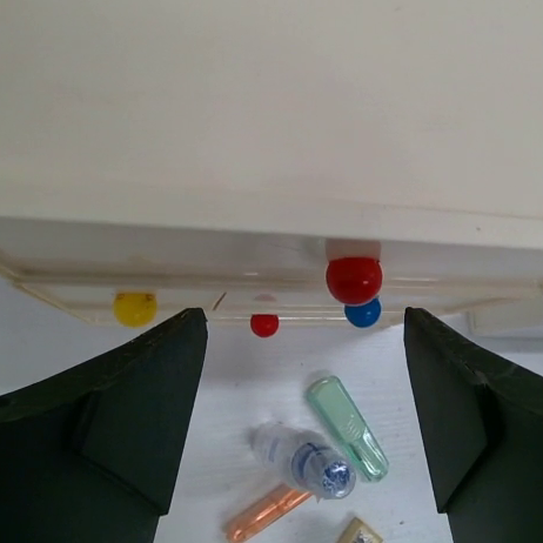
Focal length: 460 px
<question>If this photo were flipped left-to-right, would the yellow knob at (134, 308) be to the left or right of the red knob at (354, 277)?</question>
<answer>right</answer>
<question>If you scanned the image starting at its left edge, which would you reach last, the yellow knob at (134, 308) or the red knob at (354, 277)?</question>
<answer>the red knob</answer>
